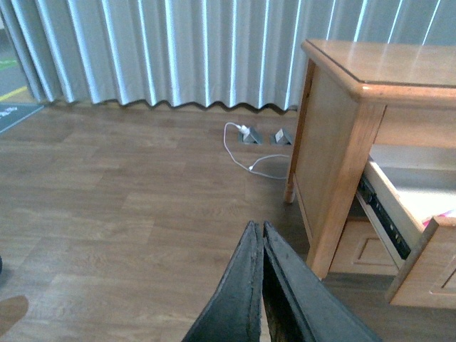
From the fingertips, the distance to the drawer at (397, 215) comes to 35 centimeters.
